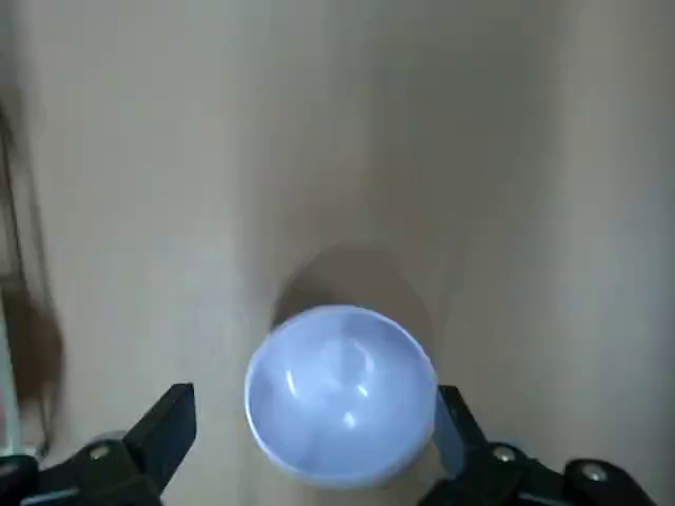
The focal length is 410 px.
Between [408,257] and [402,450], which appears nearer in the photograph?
[402,450]

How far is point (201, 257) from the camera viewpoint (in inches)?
11.78

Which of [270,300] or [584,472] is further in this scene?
[270,300]

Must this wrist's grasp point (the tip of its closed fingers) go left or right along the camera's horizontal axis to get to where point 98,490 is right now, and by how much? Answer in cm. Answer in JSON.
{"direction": "left", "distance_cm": 3.8}

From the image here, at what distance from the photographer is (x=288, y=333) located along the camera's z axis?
0.285 meters

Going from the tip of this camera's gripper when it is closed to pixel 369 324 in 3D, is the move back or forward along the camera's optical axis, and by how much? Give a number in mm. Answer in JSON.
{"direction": "forward", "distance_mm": 129}

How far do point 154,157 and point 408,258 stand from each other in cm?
19.6

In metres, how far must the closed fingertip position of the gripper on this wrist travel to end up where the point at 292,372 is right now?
0.142

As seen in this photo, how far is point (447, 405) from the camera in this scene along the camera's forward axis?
4.79 inches

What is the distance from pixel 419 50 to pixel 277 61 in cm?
9.9

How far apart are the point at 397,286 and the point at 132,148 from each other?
214mm

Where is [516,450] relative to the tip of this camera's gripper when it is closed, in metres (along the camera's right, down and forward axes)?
(0.050, -0.006, -0.061)

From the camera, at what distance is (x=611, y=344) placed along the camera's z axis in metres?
0.319

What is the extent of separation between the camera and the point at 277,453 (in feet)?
0.817

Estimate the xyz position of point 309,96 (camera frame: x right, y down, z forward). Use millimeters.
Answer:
(-21, -114, 285)

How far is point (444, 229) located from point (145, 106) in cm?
23.0

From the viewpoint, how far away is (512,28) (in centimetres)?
28.3

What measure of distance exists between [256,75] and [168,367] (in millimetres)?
224

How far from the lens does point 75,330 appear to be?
304mm

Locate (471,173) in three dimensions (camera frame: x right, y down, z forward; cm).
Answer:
(9.6, -6.2, 29.7)

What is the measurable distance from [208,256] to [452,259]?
181mm

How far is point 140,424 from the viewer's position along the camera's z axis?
111mm

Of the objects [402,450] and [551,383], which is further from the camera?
[551,383]

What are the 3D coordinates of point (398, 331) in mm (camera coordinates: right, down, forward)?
(40, 49, 276)

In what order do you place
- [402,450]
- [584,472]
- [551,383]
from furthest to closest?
[551,383] → [402,450] → [584,472]

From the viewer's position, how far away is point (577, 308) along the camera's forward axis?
12.36 inches

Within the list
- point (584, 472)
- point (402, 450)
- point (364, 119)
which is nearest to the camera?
point (584, 472)
